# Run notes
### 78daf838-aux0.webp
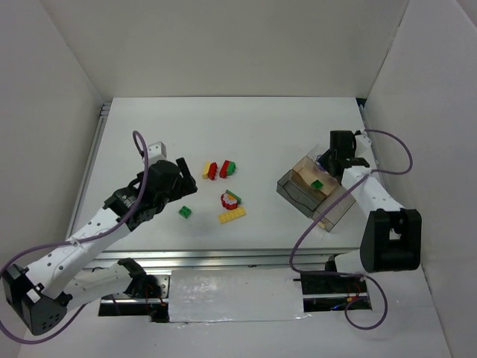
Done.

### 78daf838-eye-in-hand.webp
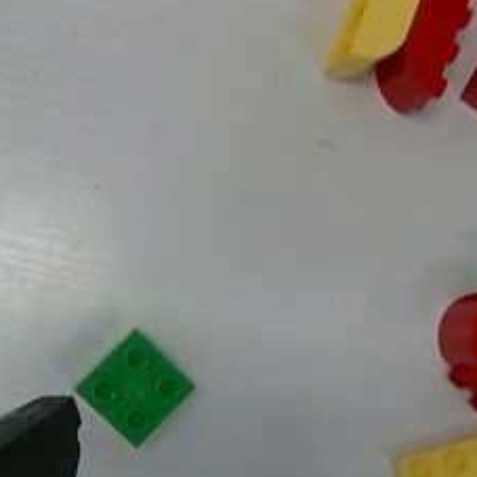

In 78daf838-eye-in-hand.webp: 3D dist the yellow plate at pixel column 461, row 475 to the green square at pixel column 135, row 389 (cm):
14.2
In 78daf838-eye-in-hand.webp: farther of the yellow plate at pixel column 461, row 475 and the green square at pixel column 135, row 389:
yellow plate
